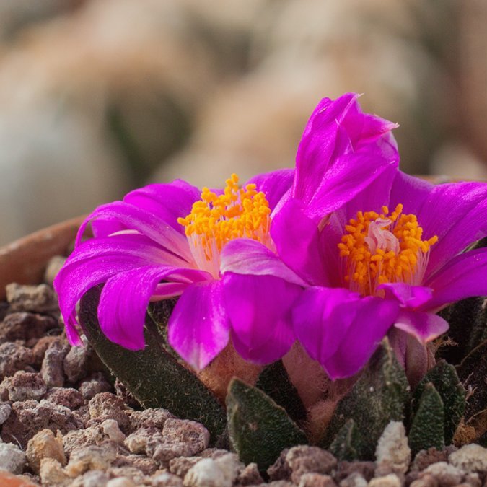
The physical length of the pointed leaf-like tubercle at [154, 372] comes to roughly 2.5cm.
